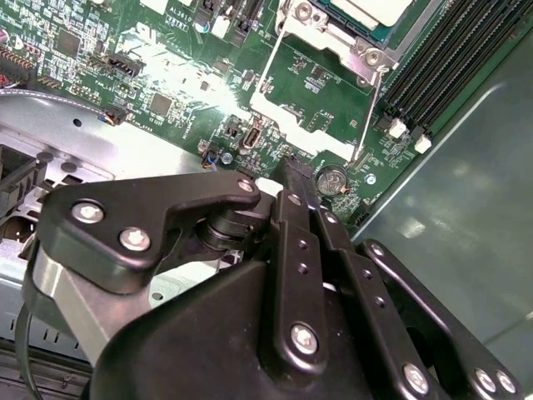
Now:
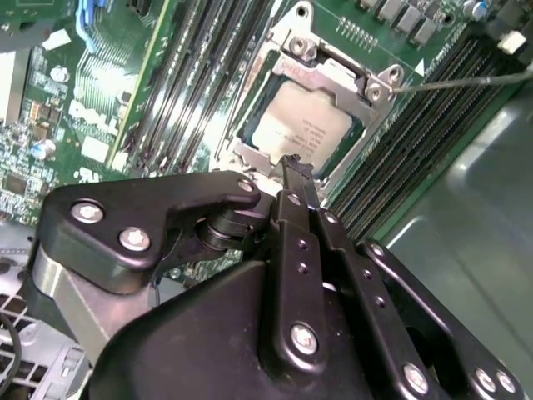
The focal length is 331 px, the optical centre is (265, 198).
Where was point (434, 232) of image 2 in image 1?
[520, 91]
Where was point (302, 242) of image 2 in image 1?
on the gripper
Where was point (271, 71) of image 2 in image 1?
out of view
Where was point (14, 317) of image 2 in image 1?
hidden
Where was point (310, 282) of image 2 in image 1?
on the gripper
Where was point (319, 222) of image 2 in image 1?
on the gripper
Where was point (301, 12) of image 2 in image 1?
out of view
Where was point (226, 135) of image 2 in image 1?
out of view
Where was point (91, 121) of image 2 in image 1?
out of view
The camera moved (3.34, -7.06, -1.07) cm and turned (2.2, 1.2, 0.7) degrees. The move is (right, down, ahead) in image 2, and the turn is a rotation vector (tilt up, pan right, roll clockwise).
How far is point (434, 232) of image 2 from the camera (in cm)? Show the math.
Match in image 1: (520, 91)
Lens distortion: small
Without the rotation = (520, 91) rotated by (-2.2, -1.2, -0.7) degrees = (505, 103)
Shift in y = 103 − 232 = -129 px
Pixels from centre = 103 − 198 = -95 px
Depth = (focal length × move down − pixels from centre × move ahead) ÷ shift = (331 × (-7.06) − (-95) × (-1.07)) ÷ (-129) = (-2336.86 − 101.65) ÷ (-129) = -2438.51 ÷ (-129) = 18.9 cm
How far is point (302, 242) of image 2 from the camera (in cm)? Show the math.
Match in image 1: it moves with the camera, so can't triangulate
Depth ≈ 9.5 cm
